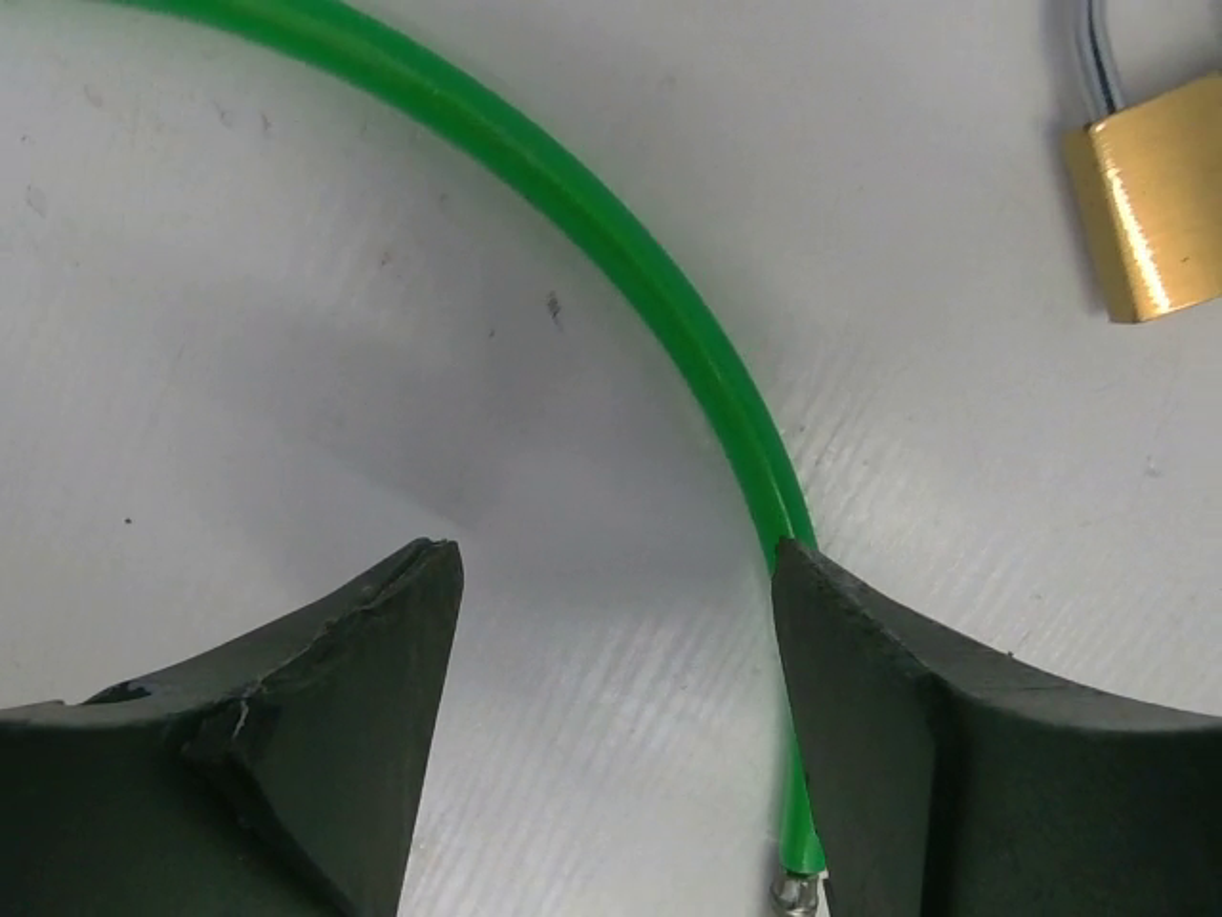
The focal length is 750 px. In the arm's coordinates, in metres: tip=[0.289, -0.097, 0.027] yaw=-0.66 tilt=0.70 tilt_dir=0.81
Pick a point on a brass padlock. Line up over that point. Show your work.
Brass padlock: pixel (1148, 161)
Where the gripper would land: (608, 539)
Offset right in the image ≈ 0.098 m
Offset up in the image ≈ 0.075 m
Image right, in the arm's axes = (cos(yaw), sin(yaw)) = (cos(-0.66), sin(-0.66)) = (0.790, -0.613)
Image up, in the arm's axes = (-sin(yaw), cos(yaw)) = (0.613, 0.790)
Move = offset right * image right + offset up * image up = 0.098 * (0.790, -0.613) + 0.075 * (0.613, 0.790) = (0.123, -0.001) m
New position = tip + move = (0.289, -0.097) + (0.123, -0.001) = (0.412, -0.098) m
Length of the move = sqrt(0.123^2 + (-0.001)^2) = 0.123 m
Lined up before moving (within 0.02 m)? 0.123 >= 0.02, so no
